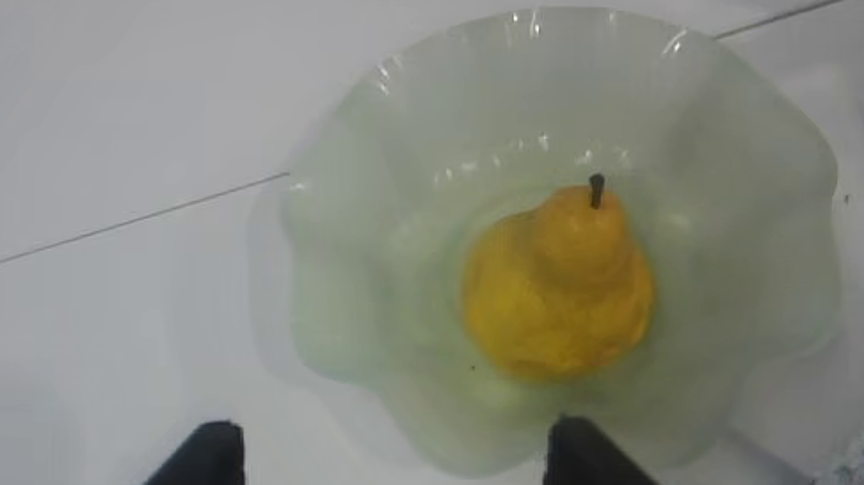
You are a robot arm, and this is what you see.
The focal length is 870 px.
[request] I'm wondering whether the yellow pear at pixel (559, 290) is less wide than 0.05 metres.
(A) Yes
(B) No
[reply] (B)
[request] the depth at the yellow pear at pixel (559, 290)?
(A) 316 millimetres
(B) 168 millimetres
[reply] (A)
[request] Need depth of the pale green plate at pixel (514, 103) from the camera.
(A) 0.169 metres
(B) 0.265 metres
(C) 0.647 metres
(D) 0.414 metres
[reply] (D)
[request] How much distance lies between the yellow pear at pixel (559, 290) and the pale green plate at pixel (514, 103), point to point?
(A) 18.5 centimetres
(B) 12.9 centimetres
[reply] (B)
